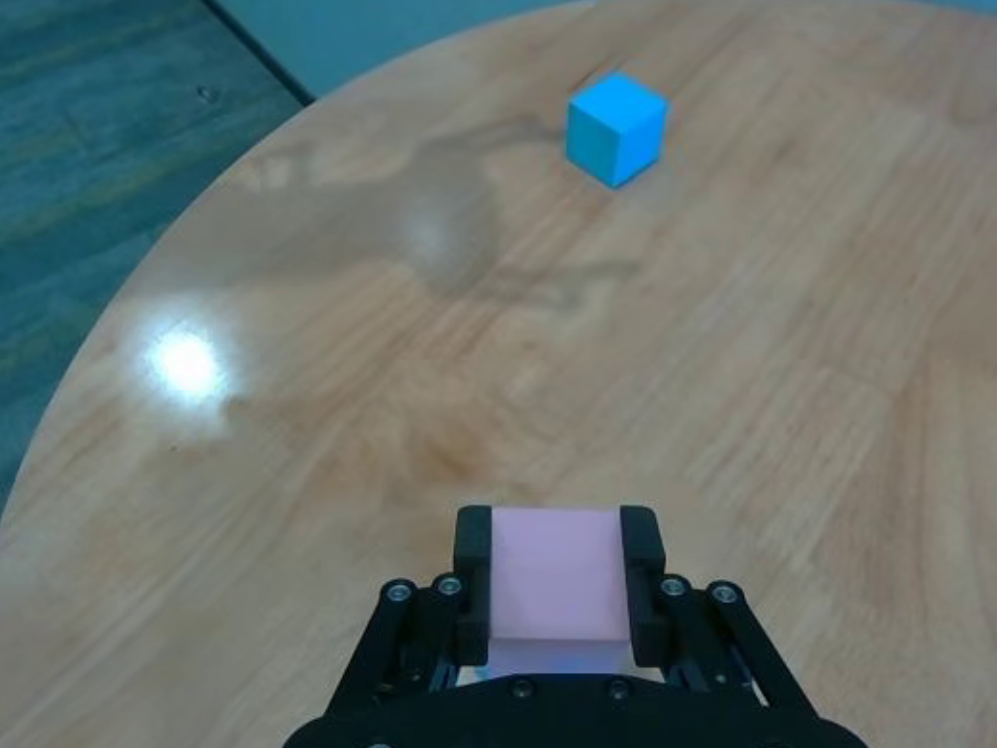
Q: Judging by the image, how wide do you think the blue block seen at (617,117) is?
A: approximately 47 millimetres
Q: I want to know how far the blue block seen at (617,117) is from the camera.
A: approximately 311 millimetres
